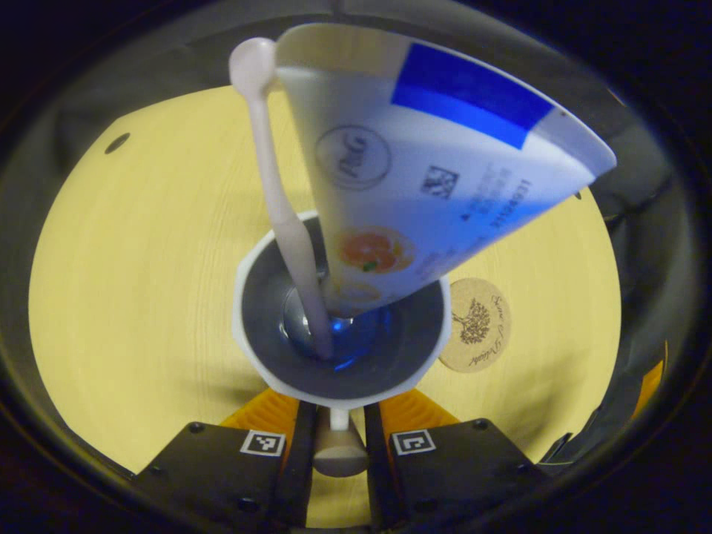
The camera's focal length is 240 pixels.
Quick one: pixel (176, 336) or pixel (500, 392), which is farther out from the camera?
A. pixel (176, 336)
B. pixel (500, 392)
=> B. pixel (500, 392)
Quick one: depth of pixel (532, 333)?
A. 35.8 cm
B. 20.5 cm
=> B. 20.5 cm
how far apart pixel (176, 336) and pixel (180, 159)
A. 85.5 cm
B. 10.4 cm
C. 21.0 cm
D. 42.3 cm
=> C. 21.0 cm
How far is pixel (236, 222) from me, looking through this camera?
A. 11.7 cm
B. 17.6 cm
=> B. 17.6 cm
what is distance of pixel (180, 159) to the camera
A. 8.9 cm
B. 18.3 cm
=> B. 18.3 cm
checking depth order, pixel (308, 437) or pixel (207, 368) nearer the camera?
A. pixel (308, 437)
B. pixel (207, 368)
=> A. pixel (308, 437)
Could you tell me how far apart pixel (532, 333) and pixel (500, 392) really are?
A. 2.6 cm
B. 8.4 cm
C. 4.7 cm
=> B. 8.4 cm
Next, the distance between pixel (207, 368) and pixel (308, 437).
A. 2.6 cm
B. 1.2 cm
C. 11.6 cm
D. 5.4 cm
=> C. 11.6 cm
